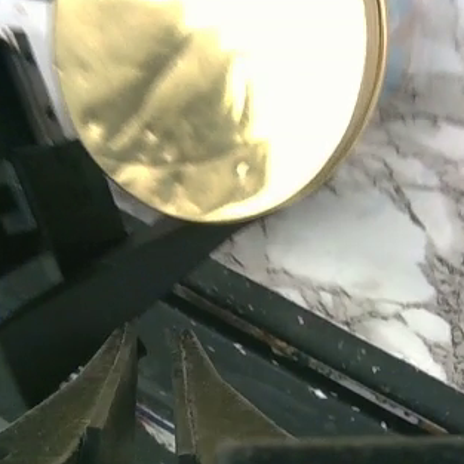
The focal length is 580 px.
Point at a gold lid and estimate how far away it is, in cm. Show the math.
Location: (218, 55)
Opposite edges: (55, 64), (383, 64)
Apparent size = 383 - 55 = 328 px
True size ≈ 8.0 cm
Distance from the camera = focal length · true size / apparent size = 580 · 8.0 / 328 = 14.1 cm
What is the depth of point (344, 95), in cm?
12.1
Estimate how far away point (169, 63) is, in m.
0.136
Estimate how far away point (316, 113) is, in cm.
12.5
